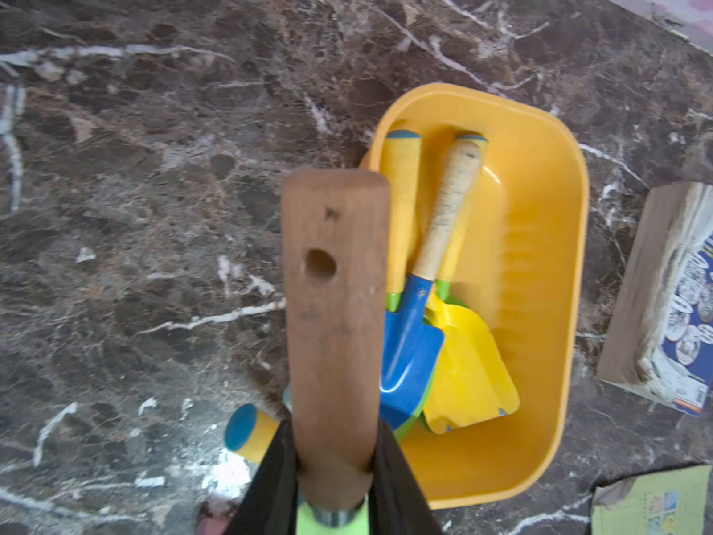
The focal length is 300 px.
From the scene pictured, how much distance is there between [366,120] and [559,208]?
0.16m

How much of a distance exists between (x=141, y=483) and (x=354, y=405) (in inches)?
8.92

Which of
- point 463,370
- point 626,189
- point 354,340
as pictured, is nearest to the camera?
point 354,340

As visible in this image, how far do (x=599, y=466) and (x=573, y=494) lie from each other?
4.1 cm

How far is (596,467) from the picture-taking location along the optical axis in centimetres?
34.0

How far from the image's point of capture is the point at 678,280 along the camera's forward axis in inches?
12.16

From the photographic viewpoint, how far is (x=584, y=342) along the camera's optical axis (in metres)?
0.32

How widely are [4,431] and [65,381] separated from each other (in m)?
0.04

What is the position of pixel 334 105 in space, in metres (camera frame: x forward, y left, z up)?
(0.228, 0.018, 0.116)

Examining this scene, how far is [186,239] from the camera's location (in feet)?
0.65

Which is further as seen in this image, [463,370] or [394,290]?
[463,370]

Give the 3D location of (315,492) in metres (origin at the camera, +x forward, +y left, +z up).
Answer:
(0.074, 0.010, -0.053)

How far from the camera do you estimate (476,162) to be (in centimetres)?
20.2

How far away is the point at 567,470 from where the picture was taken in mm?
326

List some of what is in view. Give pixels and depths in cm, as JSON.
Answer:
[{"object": "yellow shovel", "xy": [467, 371], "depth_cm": 24.3}, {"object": "blue shovel", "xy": [409, 352], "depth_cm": 22.8}]

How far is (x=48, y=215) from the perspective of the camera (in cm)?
17.2

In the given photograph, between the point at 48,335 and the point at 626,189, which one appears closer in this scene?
the point at 48,335

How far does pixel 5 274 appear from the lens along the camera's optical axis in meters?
0.17
